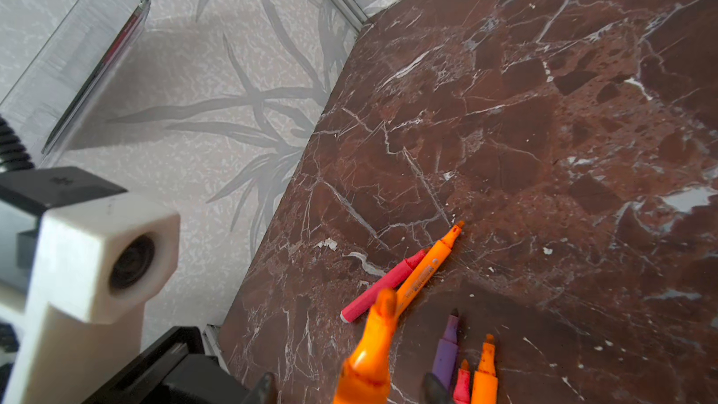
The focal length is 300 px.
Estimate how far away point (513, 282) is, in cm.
23.2
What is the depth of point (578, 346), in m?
0.189
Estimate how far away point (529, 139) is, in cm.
27.1
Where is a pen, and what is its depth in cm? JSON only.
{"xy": [403, 268], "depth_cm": 29.8}
